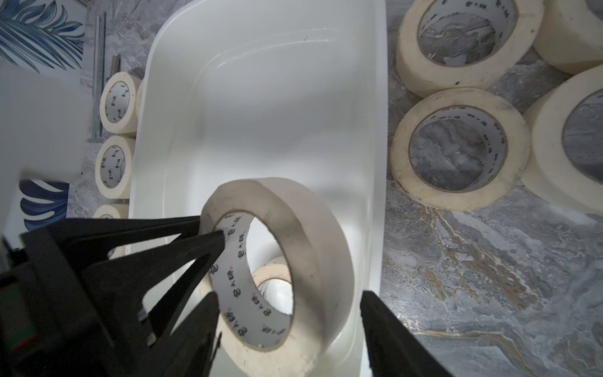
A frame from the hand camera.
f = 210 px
### Let me check the distance from the point at <301, 142> to the point at <484, 47>. [millimetres]
About 230 mm

### what depth is the point at <66, 45> at
[millimetres]
About 579 mm

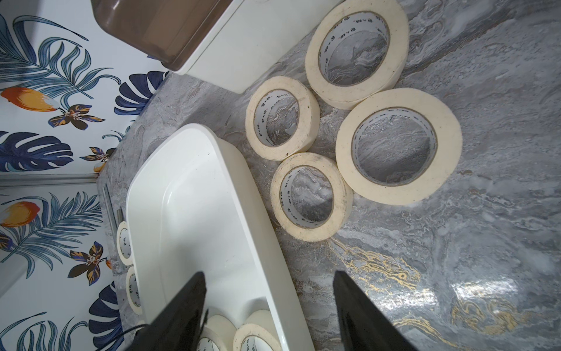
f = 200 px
### Let me check the distance from the point at <211, 297> to the point at <403, 46>. [millimetres]
About 494 mm

### what depth is the point at <211, 297> at
[millimetres]
About 407 mm

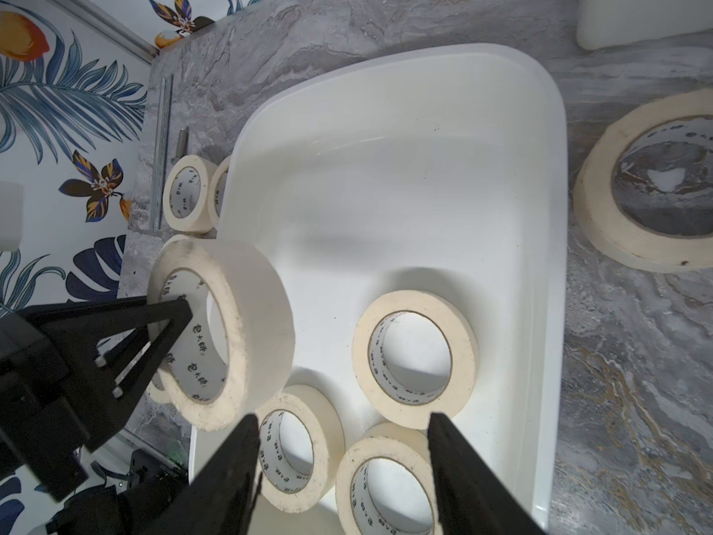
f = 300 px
### Let me check the distance from the point at <376, 228> to the point at <346, 367>. [millimetres]
About 154 mm

### what depth is the point at <522, 381> at
[millimetres]
About 269 mm

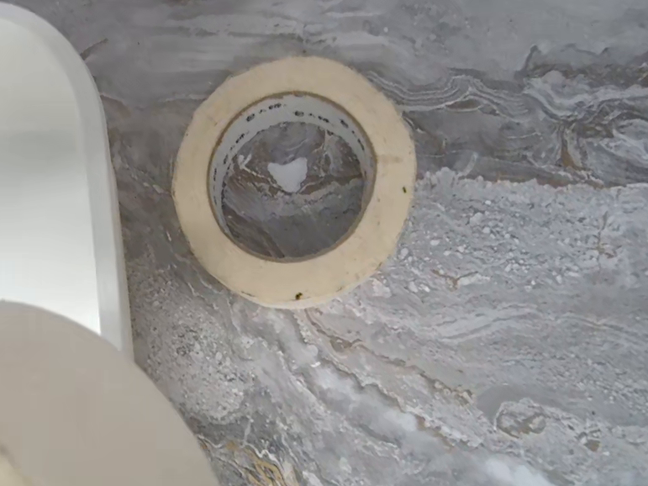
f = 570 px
### Let me check the distance from the point at <183, 280> to the point at <513, 63>. [millimetres]
About 205 mm

### what depth is the point at <342, 3> at
[millimetres]
About 346 mm

